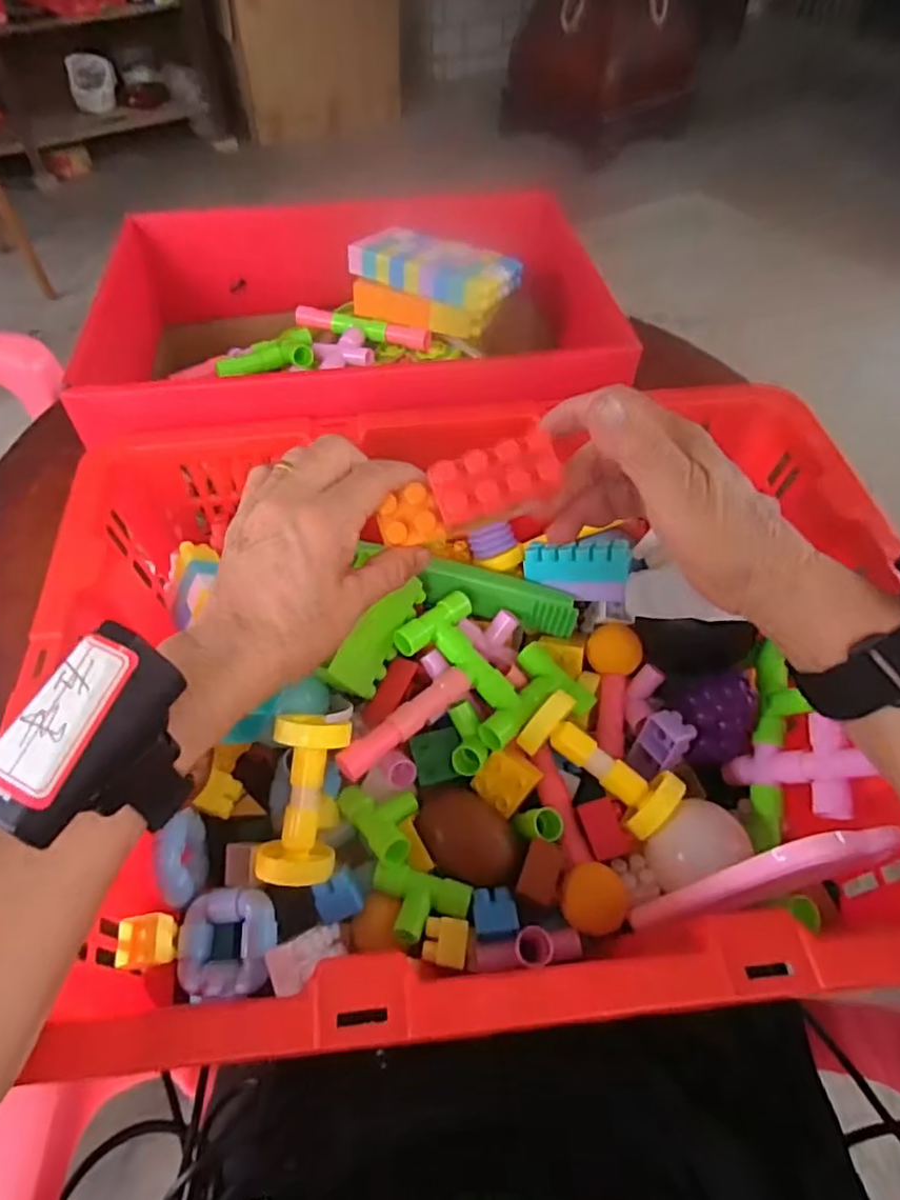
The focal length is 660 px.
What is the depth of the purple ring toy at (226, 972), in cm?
36.9
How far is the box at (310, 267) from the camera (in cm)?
56.1
